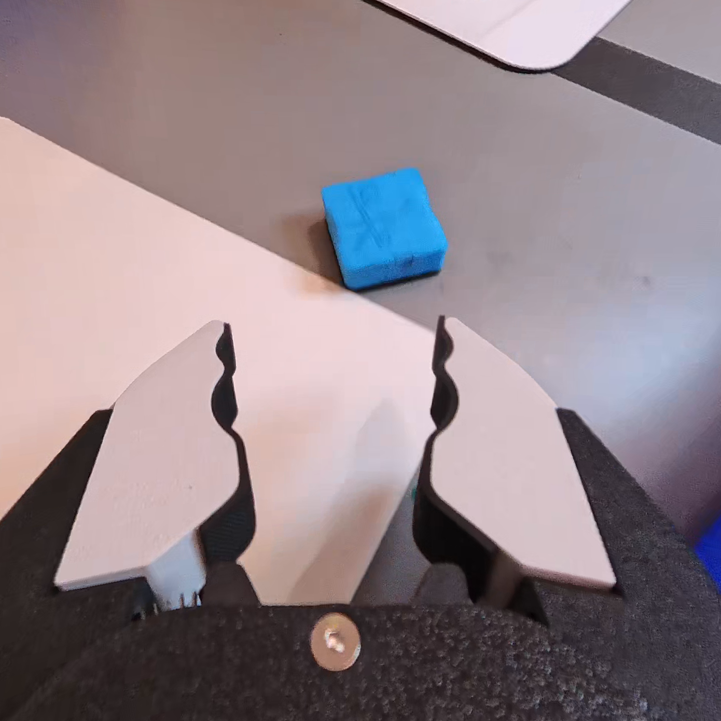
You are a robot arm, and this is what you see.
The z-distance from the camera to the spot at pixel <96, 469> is 7.4 centimetres.
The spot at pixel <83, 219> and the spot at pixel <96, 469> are 19.2 centimetres apart.
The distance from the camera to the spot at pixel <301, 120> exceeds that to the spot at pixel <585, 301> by 3.8 centimetres.
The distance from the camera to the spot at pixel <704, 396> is 18.7 centimetres.
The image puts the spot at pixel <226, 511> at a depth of 6.9 centimetres.
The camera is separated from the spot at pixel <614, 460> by 8.2 centimetres.
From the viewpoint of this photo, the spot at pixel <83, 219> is 20.9 centimetres away.
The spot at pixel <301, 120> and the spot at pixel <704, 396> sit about 24.4 centimetres from each other.
